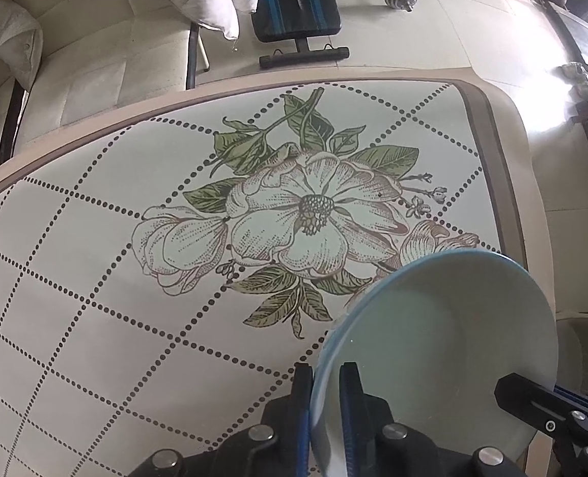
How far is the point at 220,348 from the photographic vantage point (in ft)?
0.511

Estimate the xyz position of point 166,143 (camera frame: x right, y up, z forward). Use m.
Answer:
(-0.073, 0.056, 0.163)

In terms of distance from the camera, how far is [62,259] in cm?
15.3

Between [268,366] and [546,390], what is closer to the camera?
[546,390]

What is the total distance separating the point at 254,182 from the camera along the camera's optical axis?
0.165 metres

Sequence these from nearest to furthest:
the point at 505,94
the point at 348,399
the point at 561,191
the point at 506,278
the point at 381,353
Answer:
the point at 348,399, the point at 506,278, the point at 381,353, the point at 505,94, the point at 561,191

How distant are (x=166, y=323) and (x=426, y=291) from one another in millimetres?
135

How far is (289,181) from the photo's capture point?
0.545 feet

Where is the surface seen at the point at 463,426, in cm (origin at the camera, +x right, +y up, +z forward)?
(8.7, -9.4, 12.1)

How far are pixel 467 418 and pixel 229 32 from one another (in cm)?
78.4

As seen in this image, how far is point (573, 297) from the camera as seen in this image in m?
0.929

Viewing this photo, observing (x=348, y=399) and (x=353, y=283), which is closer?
(x=348, y=399)

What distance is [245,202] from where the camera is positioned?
16.4cm

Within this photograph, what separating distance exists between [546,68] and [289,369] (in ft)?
6.174

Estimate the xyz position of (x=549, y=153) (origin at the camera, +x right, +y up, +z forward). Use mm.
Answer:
(1085, 436, 999)

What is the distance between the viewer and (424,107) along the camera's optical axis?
17.5 cm

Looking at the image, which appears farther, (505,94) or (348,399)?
(505,94)

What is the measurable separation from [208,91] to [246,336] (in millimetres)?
149

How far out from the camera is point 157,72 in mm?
467

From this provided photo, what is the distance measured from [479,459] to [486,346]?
0.095 metres

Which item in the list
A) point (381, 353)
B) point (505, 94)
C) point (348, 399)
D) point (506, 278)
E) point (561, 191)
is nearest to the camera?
point (348, 399)

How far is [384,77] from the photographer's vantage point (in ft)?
0.594
